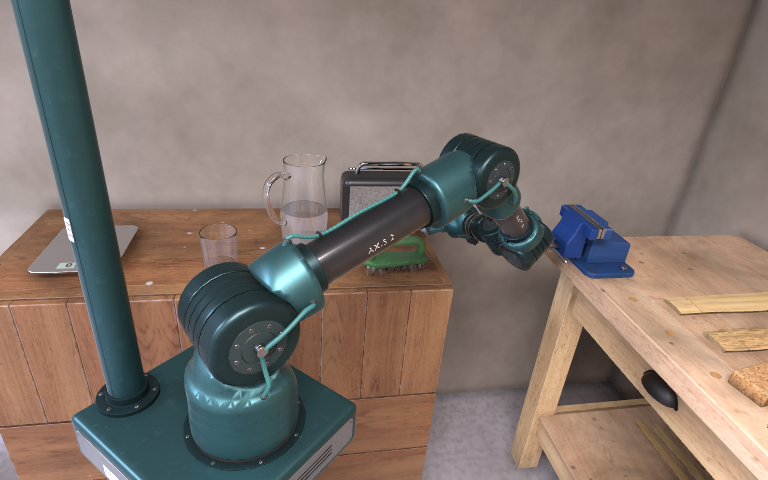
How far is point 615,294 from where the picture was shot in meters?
1.099

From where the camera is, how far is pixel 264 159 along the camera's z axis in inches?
53.12

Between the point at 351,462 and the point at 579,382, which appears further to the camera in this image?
the point at 579,382

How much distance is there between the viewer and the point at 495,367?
6.204ft

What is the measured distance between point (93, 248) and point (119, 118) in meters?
0.765

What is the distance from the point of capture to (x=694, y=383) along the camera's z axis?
2.816 feet

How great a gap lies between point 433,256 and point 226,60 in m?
0.713

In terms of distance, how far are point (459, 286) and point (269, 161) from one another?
762 mm

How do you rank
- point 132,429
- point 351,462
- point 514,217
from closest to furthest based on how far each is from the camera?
point 132,429
point 514,217
point 351,462

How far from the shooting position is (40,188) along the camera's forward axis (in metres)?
1.279

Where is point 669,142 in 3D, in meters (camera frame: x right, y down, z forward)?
(0.912, -0.311, 1.556)

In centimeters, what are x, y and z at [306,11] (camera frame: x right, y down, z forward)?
(-19.0, -56.1, 119.6)

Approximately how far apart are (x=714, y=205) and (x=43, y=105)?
1734 millimetres

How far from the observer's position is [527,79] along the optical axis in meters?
1.376

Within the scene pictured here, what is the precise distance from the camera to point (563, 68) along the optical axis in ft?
4.528

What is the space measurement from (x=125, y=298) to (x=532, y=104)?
1181mm

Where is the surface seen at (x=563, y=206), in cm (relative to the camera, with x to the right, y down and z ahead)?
(44.8, -8.4, 121.6)

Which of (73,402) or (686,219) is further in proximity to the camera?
(686,219)

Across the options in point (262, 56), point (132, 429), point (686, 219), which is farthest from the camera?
point (686, 219)

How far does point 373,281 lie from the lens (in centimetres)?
110.8

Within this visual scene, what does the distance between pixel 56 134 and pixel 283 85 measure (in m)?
0.787

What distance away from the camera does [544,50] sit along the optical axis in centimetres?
134.6

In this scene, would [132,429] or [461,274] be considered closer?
[132,429]
